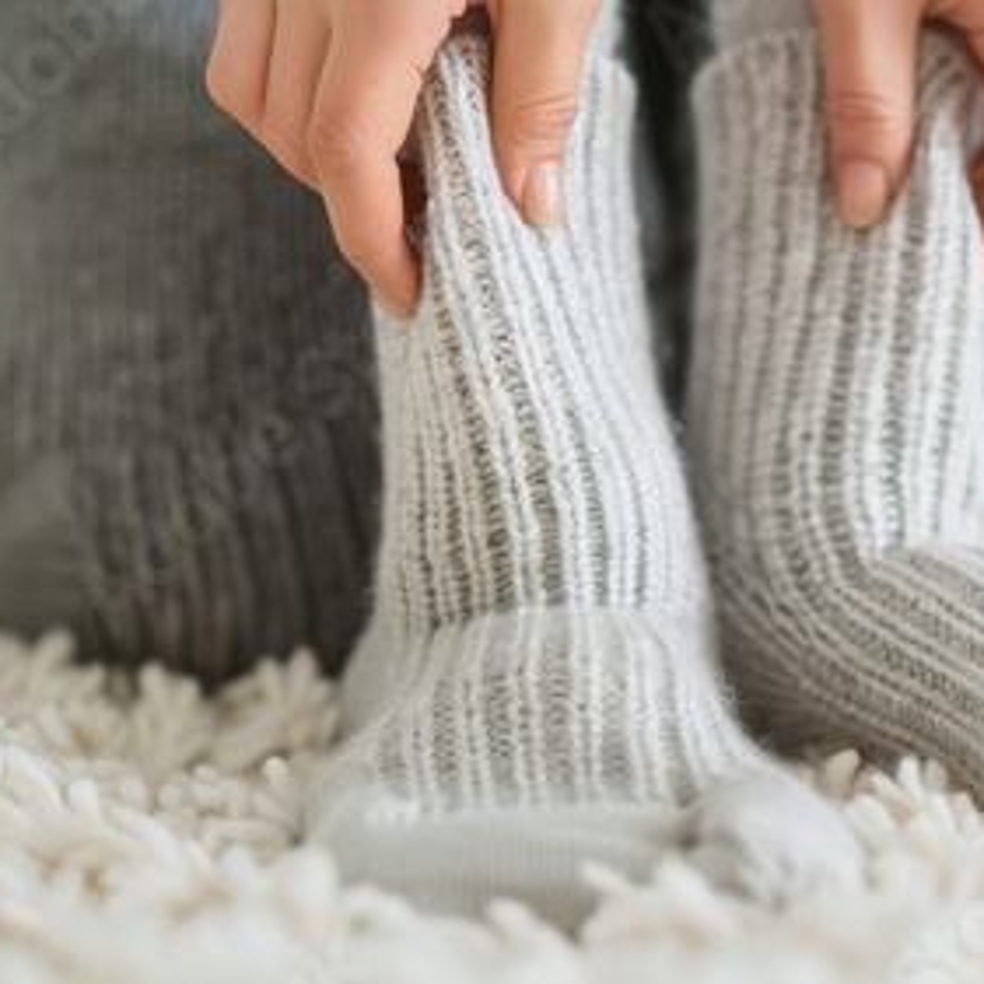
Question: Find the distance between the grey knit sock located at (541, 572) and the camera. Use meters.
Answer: ~0.811m.

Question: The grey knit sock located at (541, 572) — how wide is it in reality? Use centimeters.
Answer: ~8.4cm.

